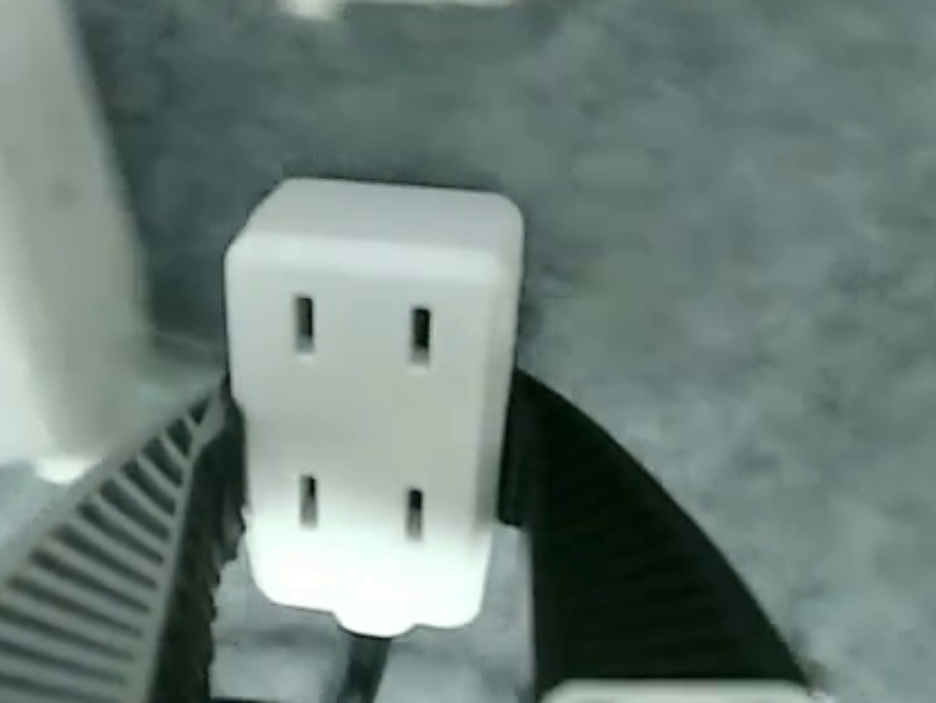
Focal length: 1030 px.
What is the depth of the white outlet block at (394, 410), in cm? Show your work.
Actual size ≈ 3.0 cm
Opposite edges: (236, 398), (502, 419)
Size in the image = √((502 − 236)² + (419 − 398)²) = 267 px
Distance from the camera = focal length × actual size ÷ size in the image = 1030 × 3.0 ÷ 267 = 11.6 cm
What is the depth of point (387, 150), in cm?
12.8
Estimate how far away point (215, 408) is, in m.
0.12
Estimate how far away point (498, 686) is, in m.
0.16
